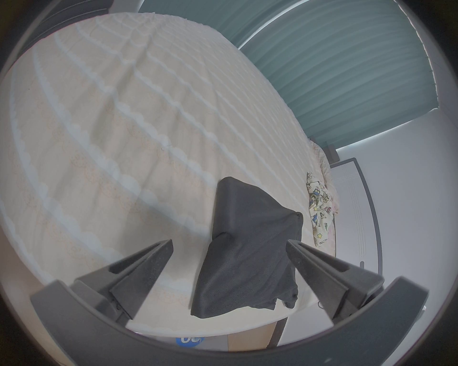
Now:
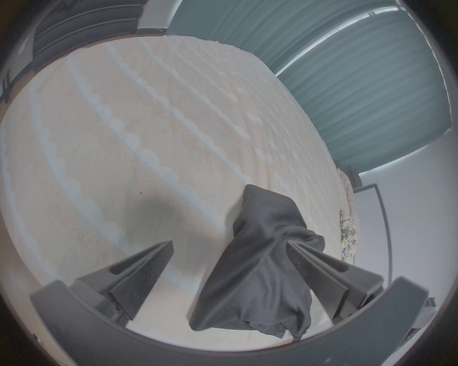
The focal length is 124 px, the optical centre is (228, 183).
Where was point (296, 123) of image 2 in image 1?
[233, 70]
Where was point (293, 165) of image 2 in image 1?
[189, 80]
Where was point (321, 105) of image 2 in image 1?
[288, 76]
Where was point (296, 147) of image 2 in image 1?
[213, 76]
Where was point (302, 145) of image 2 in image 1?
[232, 82]
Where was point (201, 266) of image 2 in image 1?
moved
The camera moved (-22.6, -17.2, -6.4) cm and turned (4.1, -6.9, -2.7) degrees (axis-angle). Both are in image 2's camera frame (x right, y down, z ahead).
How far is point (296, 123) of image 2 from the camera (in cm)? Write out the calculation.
Match in image 1: (233, 70)
Lens distortion: too large to triangulate
Depth ≈ 51.3 cm
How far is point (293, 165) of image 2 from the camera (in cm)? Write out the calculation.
Match in image 1: (189, 80)
Lens distortion: too large to triangulate
Depth ≈ 31.2 cm
